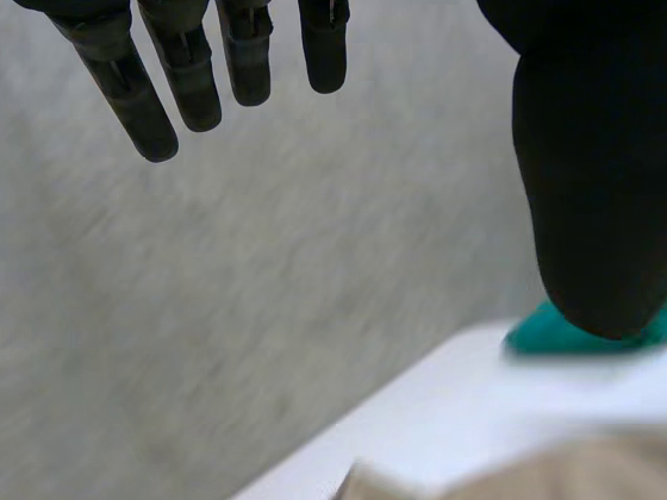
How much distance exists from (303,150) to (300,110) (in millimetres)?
81

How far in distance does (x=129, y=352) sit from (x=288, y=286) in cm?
26.1

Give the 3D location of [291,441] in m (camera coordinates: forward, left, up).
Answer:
(0.703, 0.064, -0.290)

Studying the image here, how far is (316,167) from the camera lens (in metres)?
0.852

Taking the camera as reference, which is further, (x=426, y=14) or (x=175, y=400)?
(x=426, y=14)

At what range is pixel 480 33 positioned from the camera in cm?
129.3

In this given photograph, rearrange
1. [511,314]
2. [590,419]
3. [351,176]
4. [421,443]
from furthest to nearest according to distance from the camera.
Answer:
[511,314]
[351,176]
[421,443]
[590,419]

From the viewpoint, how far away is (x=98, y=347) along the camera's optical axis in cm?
58.4

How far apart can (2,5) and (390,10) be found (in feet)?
2.526

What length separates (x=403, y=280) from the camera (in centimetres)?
91.3

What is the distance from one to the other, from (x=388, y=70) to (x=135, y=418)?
84.1 centimetres

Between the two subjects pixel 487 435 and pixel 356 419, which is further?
pixel 356 419

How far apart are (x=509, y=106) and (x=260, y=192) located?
85.5 centimetres

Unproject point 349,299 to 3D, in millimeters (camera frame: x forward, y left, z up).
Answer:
(829, -29, -88)

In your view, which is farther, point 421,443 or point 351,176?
point 351,176

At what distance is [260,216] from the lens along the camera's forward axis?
763mm

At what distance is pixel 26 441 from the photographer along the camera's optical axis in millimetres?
521

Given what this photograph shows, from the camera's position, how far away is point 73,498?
0.533 metres

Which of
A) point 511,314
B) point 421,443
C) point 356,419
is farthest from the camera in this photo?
point 511,314

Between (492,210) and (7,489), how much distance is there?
3.428 feet

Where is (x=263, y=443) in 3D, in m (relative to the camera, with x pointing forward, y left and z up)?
(0.677, 0.102, -0.283)

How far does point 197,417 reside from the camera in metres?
0.632

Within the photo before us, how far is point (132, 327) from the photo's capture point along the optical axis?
2.007 ft
